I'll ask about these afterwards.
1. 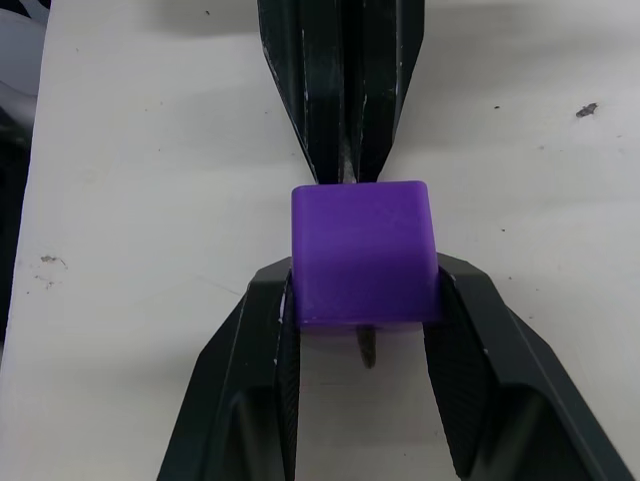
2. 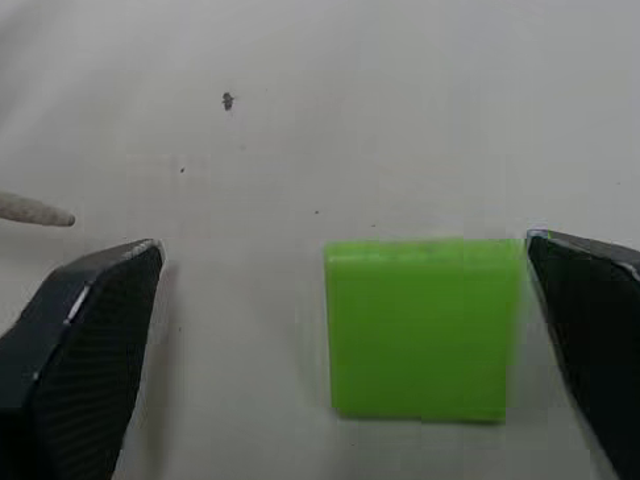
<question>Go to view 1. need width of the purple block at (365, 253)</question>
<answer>About 2.8 cm.</answer>
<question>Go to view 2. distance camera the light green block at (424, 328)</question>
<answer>About 8.0 cm.</answer>
